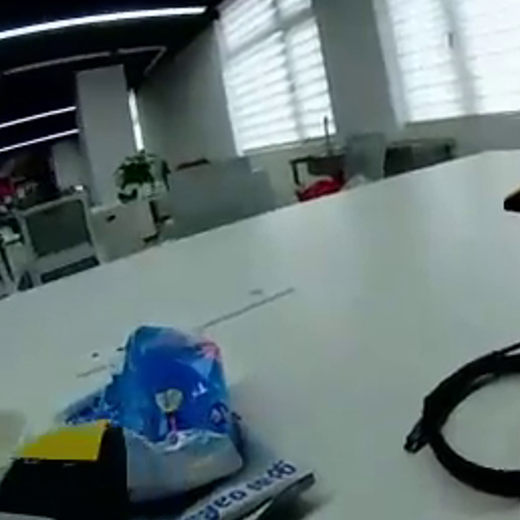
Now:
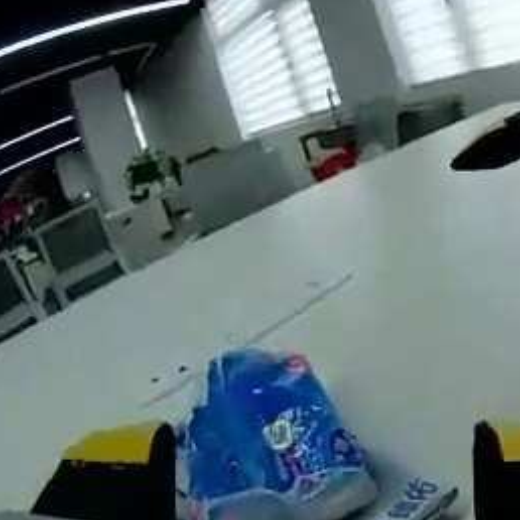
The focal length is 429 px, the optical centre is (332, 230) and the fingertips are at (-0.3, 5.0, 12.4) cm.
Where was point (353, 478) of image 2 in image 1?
[218, 445]
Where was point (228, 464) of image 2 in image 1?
[114, 412]
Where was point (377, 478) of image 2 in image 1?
[245, 453]
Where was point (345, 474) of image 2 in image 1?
[211, 439]
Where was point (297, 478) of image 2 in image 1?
[169, 434]
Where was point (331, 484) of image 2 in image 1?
[194, 444]
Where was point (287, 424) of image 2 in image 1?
[179, 392]
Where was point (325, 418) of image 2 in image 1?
[212, 392]
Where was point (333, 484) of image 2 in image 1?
[197, 445]
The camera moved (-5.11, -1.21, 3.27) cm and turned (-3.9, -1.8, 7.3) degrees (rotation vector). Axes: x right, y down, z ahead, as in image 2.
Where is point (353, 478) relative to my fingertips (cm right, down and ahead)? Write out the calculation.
Match in image 1: (218, 445)
Lens distortion: too large to triangulate
Depth by eye: about 18.4 cm
Right of the camera: about 1.0 cm
Down from the camera: about 12.1 cm
From the fingertips = (right, down, depth) - fingertips = (1.0, 12.1, 18.4) - (-0.3, 5.0, 12.4) = (1.3, 7.1, 6.0) cm
Between the fingers? no
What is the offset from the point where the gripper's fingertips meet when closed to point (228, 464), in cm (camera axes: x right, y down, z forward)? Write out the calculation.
Match in image 1: (114, 412)
Lens distortion: too large to triangulate
Depth by eye: about 18.6 cm
Right of the camera: about -5.2 cm
Down from the camera: about 11.7 cm
From the fingertips = (right, down, depth) - fingertips = (-5.2, 11.7, 18.6) - (-0.3, 5.0, 12.4) = (-4.9, 6.7, 6.2) cm
Between the fingers? no
